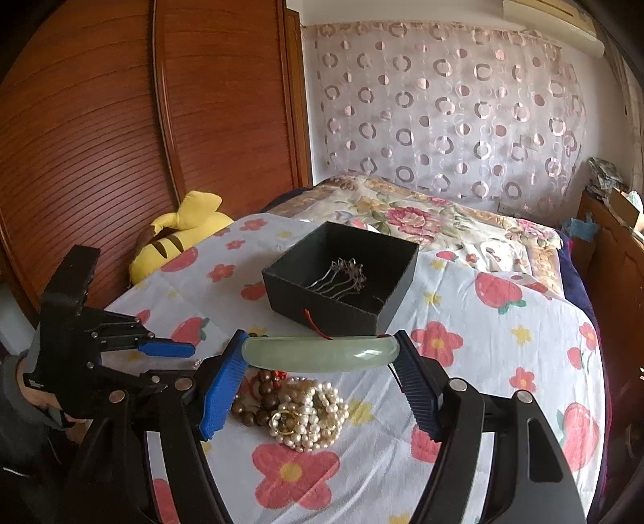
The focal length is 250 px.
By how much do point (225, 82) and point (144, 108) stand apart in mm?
365

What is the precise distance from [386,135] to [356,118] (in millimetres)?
305

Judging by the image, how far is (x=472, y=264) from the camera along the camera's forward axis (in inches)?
29.19

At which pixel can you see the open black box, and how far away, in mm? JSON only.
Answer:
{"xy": [322, 310], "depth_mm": 225}

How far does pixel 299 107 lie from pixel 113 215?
72.83 inches

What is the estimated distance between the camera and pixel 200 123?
745mm

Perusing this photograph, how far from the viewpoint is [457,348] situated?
216 millimetres

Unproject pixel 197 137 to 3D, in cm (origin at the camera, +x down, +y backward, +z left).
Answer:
(-51.5, -76.1, 47.3)

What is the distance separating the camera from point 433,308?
0.26 m

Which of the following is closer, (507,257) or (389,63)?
(507,257)

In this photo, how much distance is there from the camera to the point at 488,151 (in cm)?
139.3

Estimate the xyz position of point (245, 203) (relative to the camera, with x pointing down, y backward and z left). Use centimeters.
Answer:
(-32.1, -110.2, 35.4)

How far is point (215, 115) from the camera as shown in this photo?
0.79 m

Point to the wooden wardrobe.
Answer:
[121,121]

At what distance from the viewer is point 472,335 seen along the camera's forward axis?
22.5 centimetres

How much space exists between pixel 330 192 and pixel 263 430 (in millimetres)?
1203

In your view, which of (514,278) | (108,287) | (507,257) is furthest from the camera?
(507,257)

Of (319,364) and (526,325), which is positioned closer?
(319,364)

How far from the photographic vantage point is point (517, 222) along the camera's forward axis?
3.126 feet

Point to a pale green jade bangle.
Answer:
(320,353)
